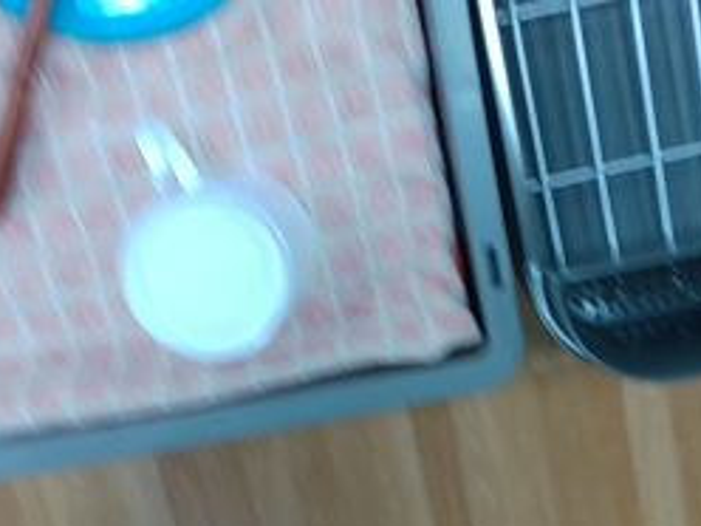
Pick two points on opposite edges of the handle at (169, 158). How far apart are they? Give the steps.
Physical size ≈ 1.8 cm
Edges: (150, 168), (185, 150)
Size in pixels = √((185 - 150)² + (168 - 150)²) = 39 px
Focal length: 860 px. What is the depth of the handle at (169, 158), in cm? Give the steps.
Distance = focal length · physical size / size in pixels = 860 · 1.8 / 39 = 39.7 cm
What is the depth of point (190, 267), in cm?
34.5
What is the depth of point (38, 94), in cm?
40.9
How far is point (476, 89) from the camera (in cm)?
38.4
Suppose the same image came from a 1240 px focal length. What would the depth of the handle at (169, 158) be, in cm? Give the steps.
Distance = focal length · physical size / size in pixels = 1240 · 1.8 / 39 = 57.2 cm
